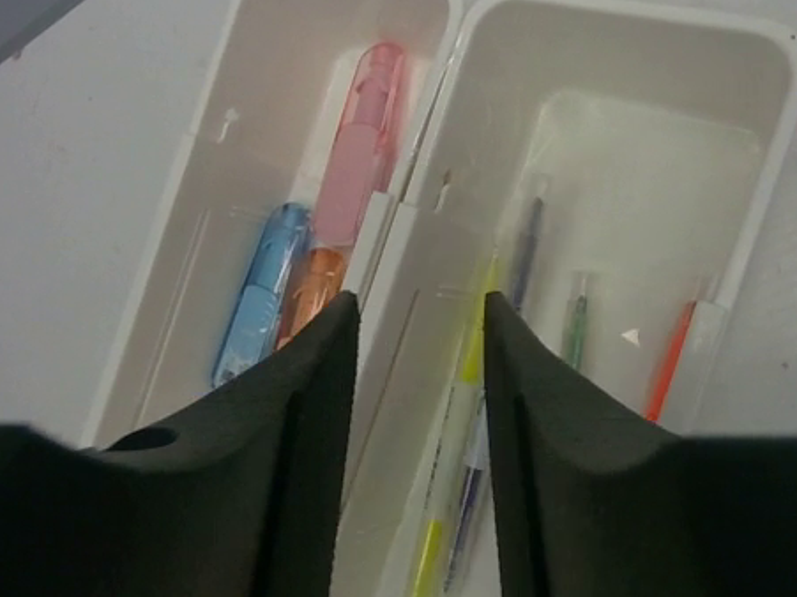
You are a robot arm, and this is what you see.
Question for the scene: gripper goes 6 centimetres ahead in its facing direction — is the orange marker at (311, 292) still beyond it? Yes
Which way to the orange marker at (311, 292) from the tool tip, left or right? It's left for the orange marker at (311, 292).
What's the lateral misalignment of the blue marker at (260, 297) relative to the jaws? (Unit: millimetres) 69 millimetres to the left or so.
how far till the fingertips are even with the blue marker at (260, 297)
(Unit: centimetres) Approximately 8.5 centimetres.
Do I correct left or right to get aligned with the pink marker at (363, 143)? Left, no doubt.
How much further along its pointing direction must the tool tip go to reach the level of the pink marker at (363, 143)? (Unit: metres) 0.128 metres or so.
